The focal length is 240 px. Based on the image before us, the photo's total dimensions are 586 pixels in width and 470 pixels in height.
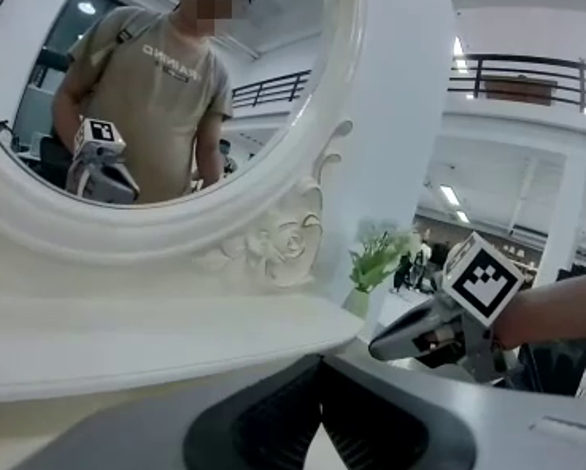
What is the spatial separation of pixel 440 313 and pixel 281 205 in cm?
25.8

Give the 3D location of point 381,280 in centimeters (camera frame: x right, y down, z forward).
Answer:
(18.1, 9.4, 46.3)

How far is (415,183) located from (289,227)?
611 mm

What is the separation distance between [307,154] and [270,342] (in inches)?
10.47

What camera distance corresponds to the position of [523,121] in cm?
177.6

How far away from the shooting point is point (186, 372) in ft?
0.600

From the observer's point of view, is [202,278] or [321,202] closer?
[202,278]

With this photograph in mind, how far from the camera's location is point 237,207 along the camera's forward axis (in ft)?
0.968

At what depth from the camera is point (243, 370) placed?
9.26 inches

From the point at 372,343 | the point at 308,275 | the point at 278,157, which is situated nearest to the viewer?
the point at 372,343

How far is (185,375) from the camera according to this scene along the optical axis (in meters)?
0.182

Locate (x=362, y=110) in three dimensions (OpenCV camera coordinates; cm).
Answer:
(13.1, -24.3, 41.9)

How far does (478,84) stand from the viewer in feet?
7.384

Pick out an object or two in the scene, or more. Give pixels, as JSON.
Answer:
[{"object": "oval mirror", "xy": [129, 26]}, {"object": "dark railing", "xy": [558, 89]}]

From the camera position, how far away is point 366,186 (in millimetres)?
506

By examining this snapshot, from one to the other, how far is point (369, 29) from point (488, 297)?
1.596 ft

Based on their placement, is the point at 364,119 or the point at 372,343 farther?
the point at 364,119

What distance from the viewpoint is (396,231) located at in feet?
1.373
